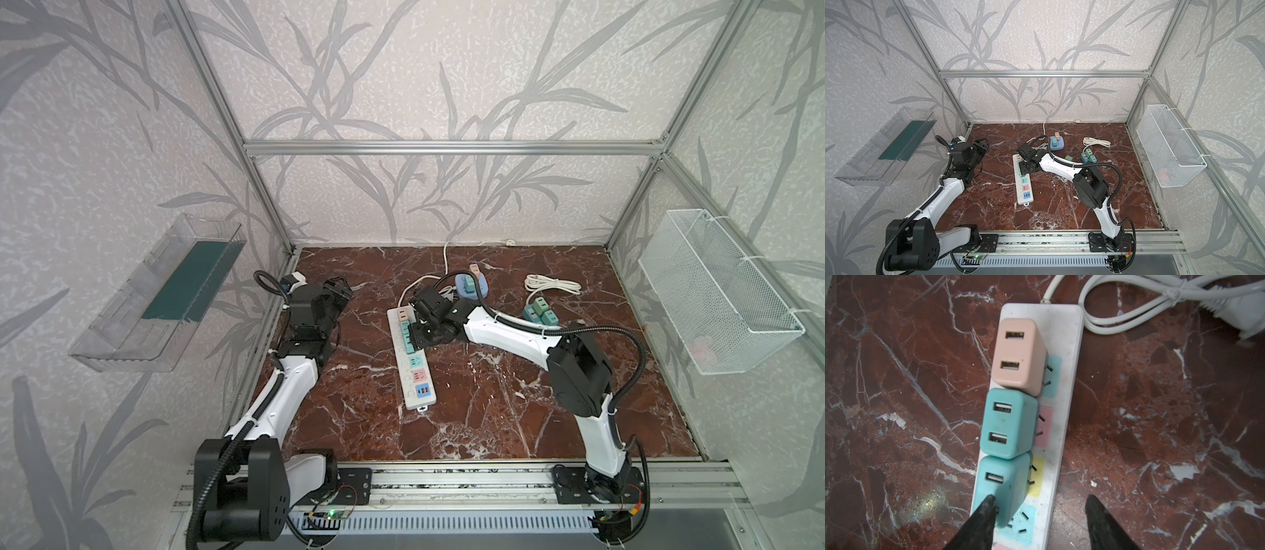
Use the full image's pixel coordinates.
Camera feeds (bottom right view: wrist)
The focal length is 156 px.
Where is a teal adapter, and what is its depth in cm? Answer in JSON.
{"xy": [1008, 422], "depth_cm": 9.6}
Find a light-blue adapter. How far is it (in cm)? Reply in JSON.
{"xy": [1006, 484], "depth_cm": 9.7}
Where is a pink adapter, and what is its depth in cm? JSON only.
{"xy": [1017, 353], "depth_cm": 9.6}
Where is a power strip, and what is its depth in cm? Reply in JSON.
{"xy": [1065, 394], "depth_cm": 13.4}
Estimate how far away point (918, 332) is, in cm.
21.1
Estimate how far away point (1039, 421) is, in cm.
13.9
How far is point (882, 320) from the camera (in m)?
0.226
